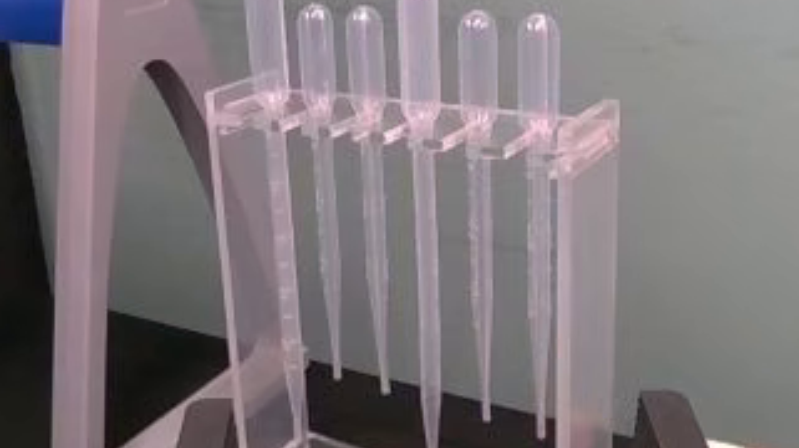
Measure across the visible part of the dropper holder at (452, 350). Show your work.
Physical span ≈ 15.9 cm
Opposite edges: (231, 345), (614, 355)
Apparent span = √((614 − 231)² + (355 − 345)²) = 383 px
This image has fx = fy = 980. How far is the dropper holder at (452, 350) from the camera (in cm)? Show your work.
Depth = focal length × physical span / apparent span = 980 × 15.9 / 383 = 40.7 cm
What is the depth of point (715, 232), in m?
0.714
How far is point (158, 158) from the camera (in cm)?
97.8
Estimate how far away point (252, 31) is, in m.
0.384
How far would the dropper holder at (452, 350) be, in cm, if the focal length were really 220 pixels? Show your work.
Depth = focal length × physical span / apparent span = 220 × 15.9 / 383 = 9.1 cm
